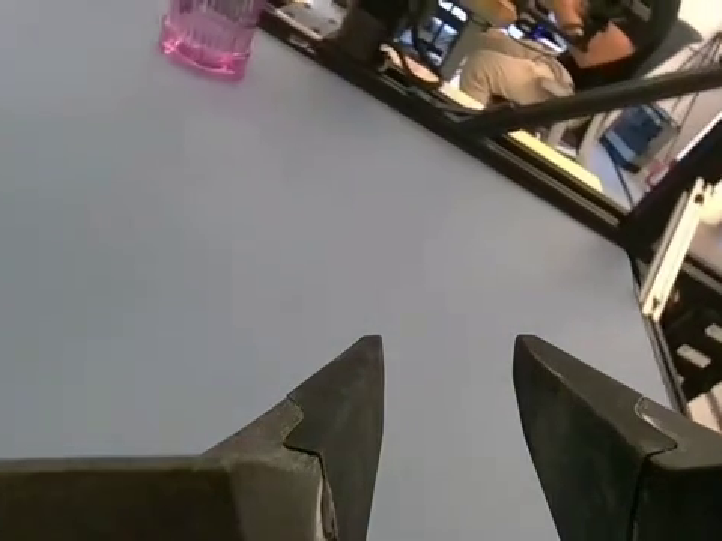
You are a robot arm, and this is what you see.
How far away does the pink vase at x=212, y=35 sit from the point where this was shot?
About 34.8 cm

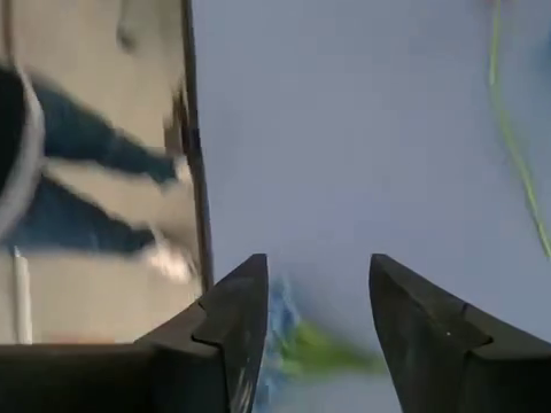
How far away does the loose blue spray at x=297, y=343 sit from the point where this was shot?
About 40.9 cm

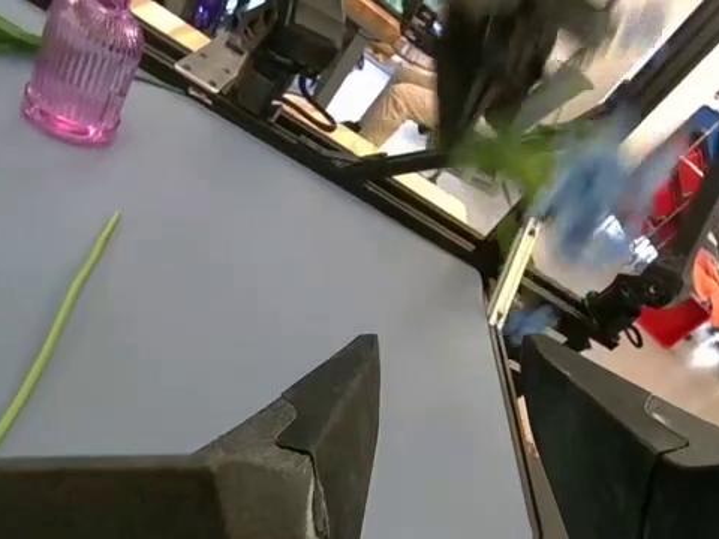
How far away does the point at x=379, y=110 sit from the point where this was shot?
About 229.0 cm

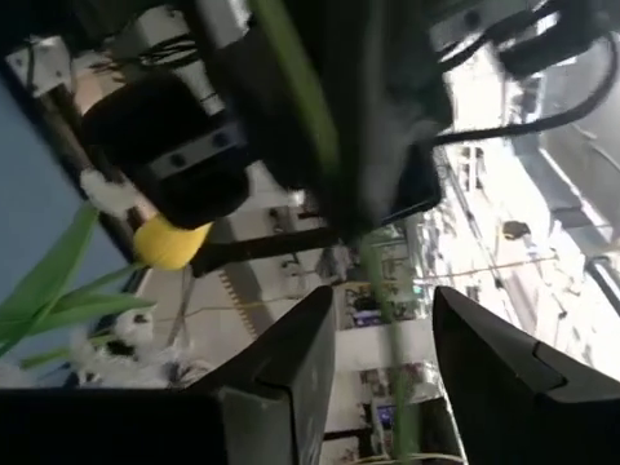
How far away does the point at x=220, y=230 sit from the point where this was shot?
About 325.5 cm

